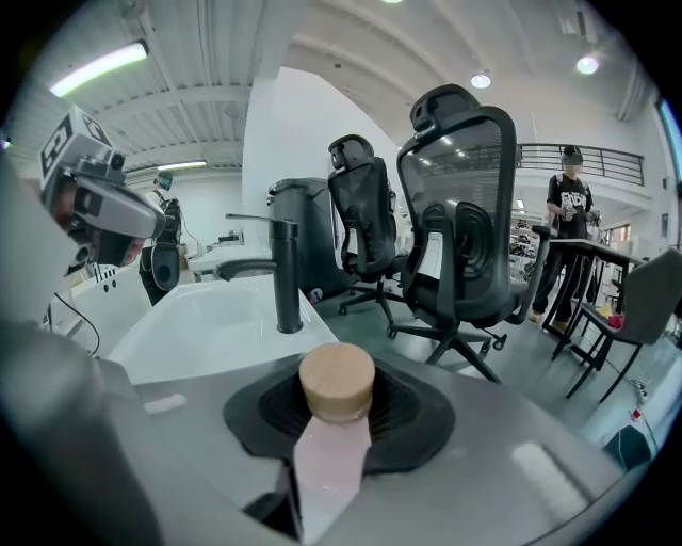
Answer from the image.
The estimated depth of the spot at pixel x=258, y=267 from the camera is 0.21 metres.
Looking at the spot at pixel x=431, y=267 and the spot at pixel x=289, y=328, what sits nearer the lens is the spot at pixel x=289, y=328.
distance from the spot at pixel x=321, y=156 to the spot at pixel x=480, y=312 is roughly 2.35 metres
Between the spot at pixel x=473, y=352 and the spot at pixel x=480, y=312, the one lying at greater depth is the spot at pixel x=473, y=352.
Along the camera's viewing axis, the spot at pixel x=321, y=156 is 1.88 metres out.
The spot at pixel x=296, y=138 has a depth from the camera of 1.63 metres.
